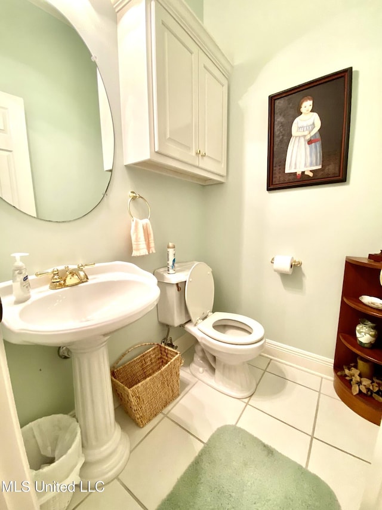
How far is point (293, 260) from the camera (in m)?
1.465
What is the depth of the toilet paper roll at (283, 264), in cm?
145.3
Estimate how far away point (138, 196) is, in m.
1.229
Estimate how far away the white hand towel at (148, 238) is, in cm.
123.2
